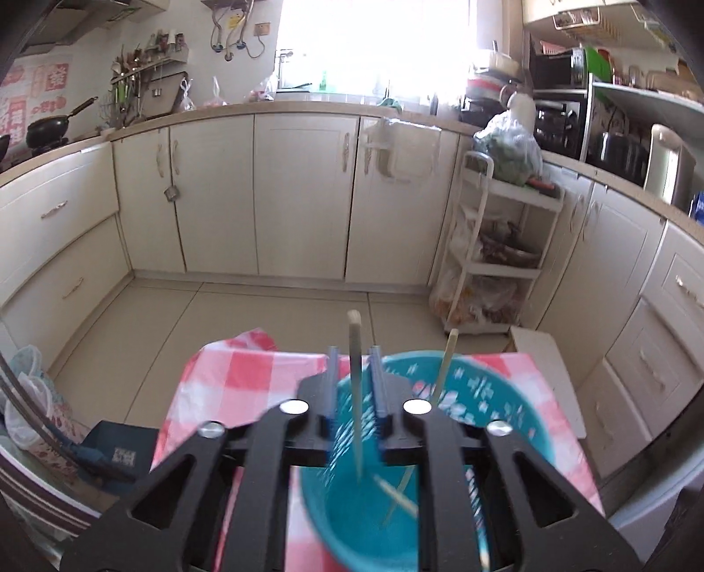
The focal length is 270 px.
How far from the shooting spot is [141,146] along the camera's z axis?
0.75 metres

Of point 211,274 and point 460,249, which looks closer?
point 460,249

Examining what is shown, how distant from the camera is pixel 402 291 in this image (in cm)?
120.4

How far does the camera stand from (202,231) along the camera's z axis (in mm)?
1002

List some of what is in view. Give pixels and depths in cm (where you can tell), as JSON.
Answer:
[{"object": "perforated teal plastic basket", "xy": [519, 416], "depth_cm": 12.2}, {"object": "pale wooden chopstick", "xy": [355, 397]}]

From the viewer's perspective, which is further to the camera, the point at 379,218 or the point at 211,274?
the point at 211,274

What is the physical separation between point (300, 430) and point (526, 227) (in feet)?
3.90

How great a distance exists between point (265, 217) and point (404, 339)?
27.94 inches

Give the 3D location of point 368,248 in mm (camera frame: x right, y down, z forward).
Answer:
(76, -147, 1071)

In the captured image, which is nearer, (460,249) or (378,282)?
(460,249)

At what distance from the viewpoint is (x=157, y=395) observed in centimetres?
65.3

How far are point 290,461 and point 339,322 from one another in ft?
3.27

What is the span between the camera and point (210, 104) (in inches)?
34.48

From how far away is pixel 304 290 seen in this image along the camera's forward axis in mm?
1182

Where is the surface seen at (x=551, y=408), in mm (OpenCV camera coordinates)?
(283, 173, 272)

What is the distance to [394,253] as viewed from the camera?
1.08 metres

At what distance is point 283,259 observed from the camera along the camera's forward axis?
3.594ft

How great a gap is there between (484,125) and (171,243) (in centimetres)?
161.1
